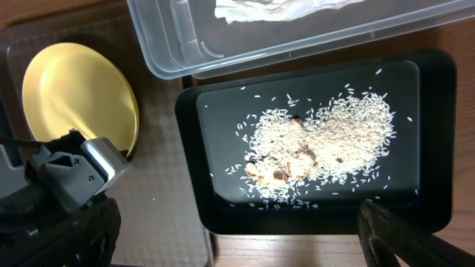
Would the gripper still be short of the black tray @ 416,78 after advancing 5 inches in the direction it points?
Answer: yes
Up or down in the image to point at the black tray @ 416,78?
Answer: up
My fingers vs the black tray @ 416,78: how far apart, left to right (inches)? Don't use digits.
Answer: seven inches right
